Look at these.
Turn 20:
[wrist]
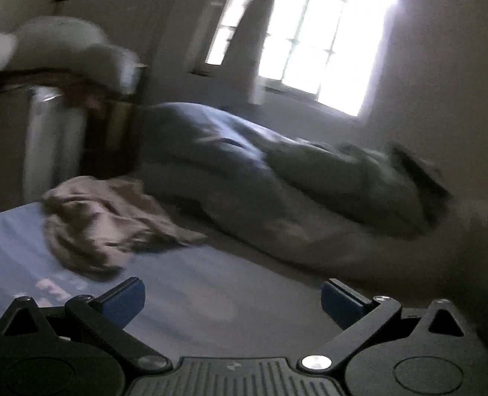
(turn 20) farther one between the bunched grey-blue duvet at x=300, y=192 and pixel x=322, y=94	Pixel x=322, y=94.
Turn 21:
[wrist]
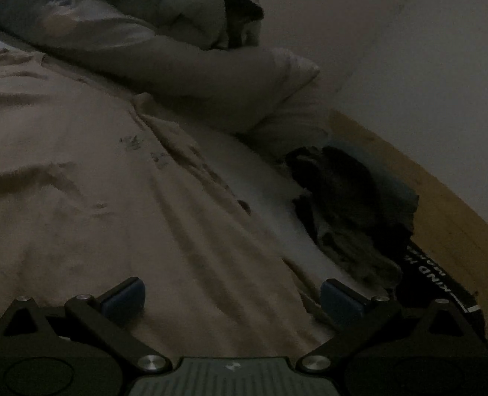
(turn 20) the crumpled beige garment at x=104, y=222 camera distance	51 cm.
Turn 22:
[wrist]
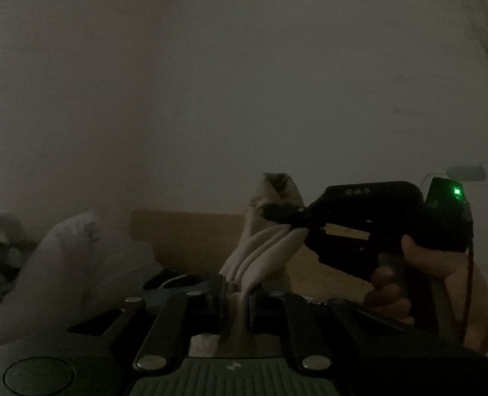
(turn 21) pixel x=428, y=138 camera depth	101 cm.
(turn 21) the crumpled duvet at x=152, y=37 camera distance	52 cm.
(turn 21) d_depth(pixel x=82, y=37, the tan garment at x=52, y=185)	26 cm.
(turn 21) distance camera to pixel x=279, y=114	86 cm.
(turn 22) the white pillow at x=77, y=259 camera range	71 cm.
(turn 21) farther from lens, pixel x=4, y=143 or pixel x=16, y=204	Pixel x=4, y=143.
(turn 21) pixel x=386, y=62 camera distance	130 cm.
